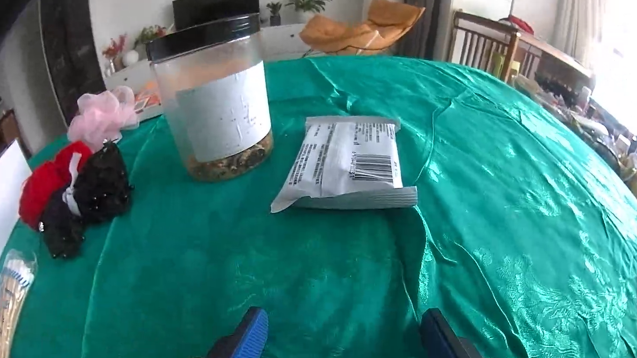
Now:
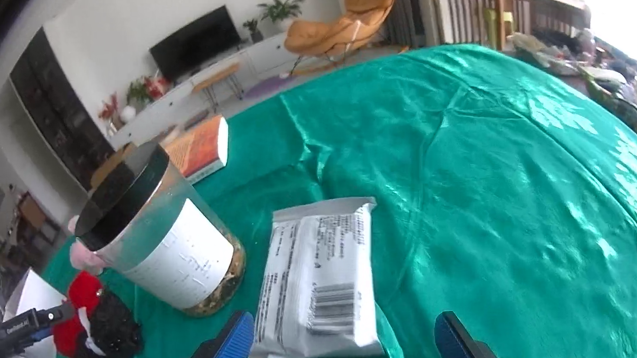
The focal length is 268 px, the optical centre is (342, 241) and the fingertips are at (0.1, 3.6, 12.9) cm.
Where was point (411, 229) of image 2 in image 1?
[427, 150]
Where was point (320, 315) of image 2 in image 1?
[361, 168]
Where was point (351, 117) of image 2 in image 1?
[374, 84]
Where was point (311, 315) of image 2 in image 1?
[352, 167]
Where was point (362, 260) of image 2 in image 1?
[394, 149]
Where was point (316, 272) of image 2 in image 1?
[355, 147]
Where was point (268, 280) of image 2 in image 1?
[307, 147]
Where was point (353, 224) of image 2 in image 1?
[386, 129]
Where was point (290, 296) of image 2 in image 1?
[331, 156]
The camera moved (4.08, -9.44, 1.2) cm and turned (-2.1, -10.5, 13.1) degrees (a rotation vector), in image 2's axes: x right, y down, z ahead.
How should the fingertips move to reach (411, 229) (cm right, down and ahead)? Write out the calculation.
Match in image 1: (427, 150)
Lens distortion: too large to triangulate
Depth by eye ~ 18.1 cm
Right of the camera = (x - centre x) * depth / focal length = (411 - 342) * 18.1 / 268 = 4.7 cm
Down from the camera = (y - centre y) * depth / focal length = (229 - 241) * 18.1 / 268 = -0.8 cm
From the fingertips = (right, down, depth) - fingertips = (4.7, -0.8, 18.1) - (0.1, 3.6, 12.9) = (4.6, -4.4, 5.2) cm
Between the fingers? no
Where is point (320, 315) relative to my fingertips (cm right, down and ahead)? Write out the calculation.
Match in image 1: (361, 168)
Lens distortion: small
Without the rotation = (361, 168) rotated by (2.1, 10.5, -13.1) degrees = (393, 147)
Shift in y = 147 - 315 = -168 px
Pixels from centre = 147 - 241 = -94 px
Depth = (focal length * move down - pixels from centre * move ahead) / shift = (268 * (-9.44) - (-94) * 1.2) / (-168) = (-2529.92 - (-112.8)) / (-168) = -2417.12 / (-168) = 14.4 cm
Right of the camera = (x - centre x) * depth / focal length = (320 - 342) * 14.4 / 268 = -1.2 cm
Down from the camera = (y - centre y) * depth / focal length = (315 - 241) * 14.4 / 268 = 4.0 cm
From the fingertips = (right, down, depth) - fingertips = (-1.2, 4.0, 14.4) - (0.1, 3.6, 12.9) = (-1.3, 0.4, 1.5) cm
Between the fingers? maybe
